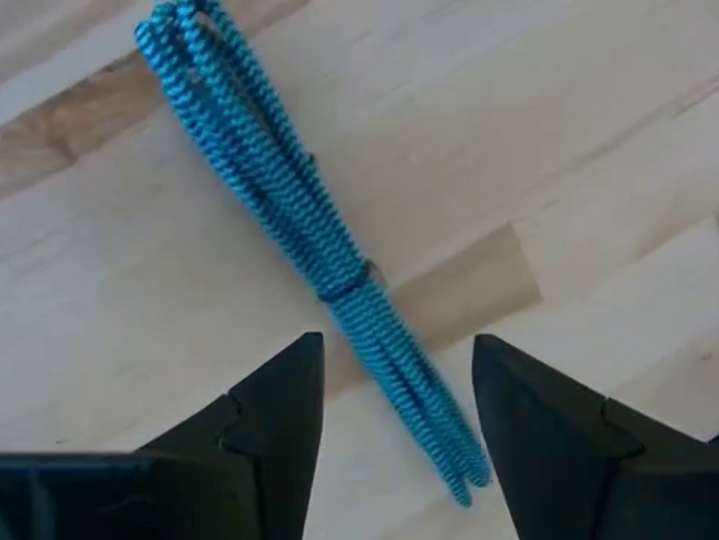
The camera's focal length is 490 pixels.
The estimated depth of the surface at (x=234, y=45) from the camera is 11.6 centimetres.
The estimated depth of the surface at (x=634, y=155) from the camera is 16.7 centimetres.
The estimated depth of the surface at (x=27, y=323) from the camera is 13.3 centimetres.
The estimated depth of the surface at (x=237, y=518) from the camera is 5.2 centimetres.
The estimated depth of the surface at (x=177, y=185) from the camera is 13.3 centimetres.
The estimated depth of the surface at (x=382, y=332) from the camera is 14.5 centimetres.
